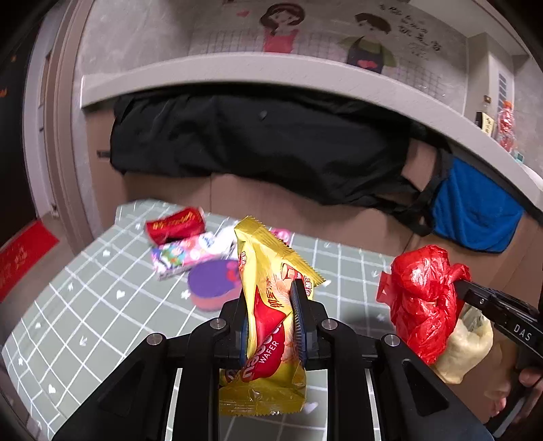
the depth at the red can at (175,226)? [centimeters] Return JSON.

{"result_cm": 31.9}

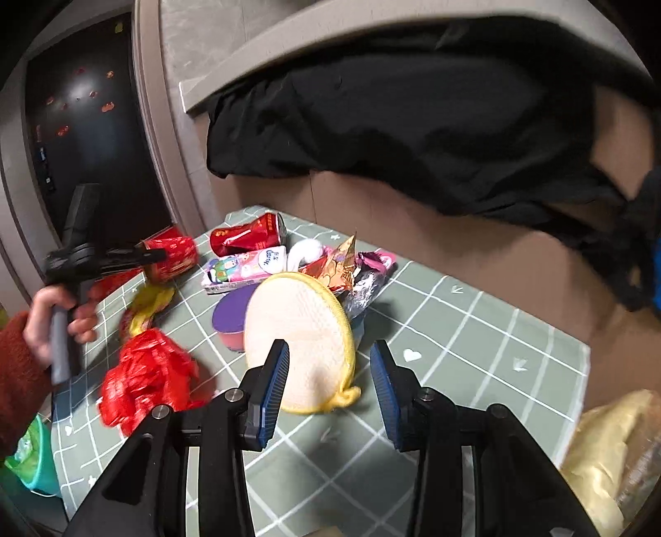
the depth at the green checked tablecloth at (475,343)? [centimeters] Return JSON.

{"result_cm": 20.7}

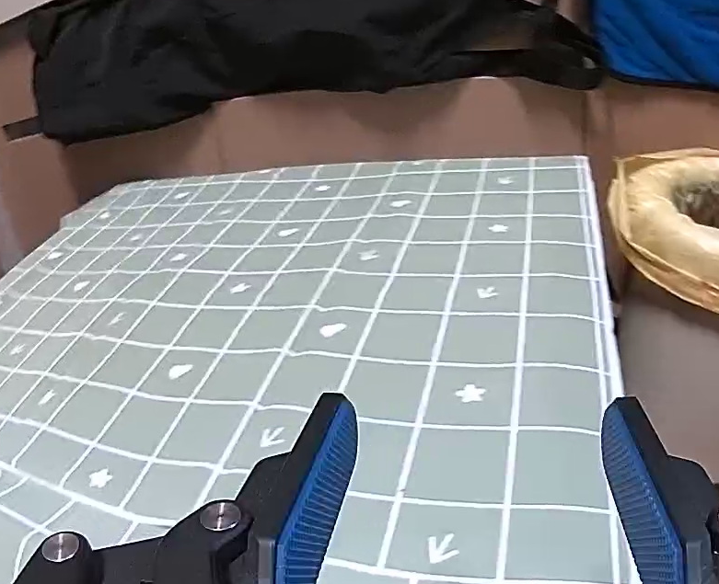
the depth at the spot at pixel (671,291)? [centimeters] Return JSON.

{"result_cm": 40.4}

